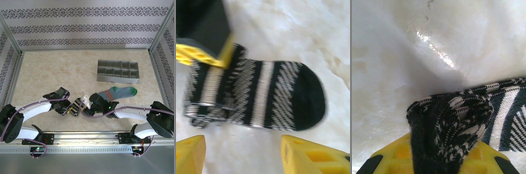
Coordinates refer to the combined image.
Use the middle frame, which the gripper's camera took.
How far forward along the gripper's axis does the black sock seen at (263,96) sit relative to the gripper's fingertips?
6.6 cm

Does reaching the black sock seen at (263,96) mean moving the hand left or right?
right

